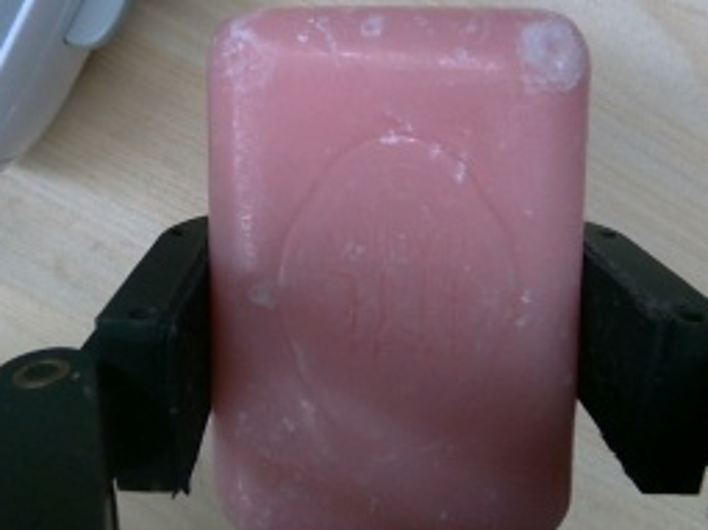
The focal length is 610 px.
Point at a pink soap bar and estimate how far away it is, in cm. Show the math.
Pixel: (398, 115)
Endpoints: (212, 276), (578, 276)
Apparent size = 578 - 212 = 366 px
Real size ≈ 5.0 cm
Distance from the camera = focal length * real size / apparent size = 610 * 5.0 / 366 = 8.3 cm
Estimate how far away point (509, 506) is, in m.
0.08
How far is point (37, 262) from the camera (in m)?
0.18
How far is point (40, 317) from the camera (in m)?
0.18
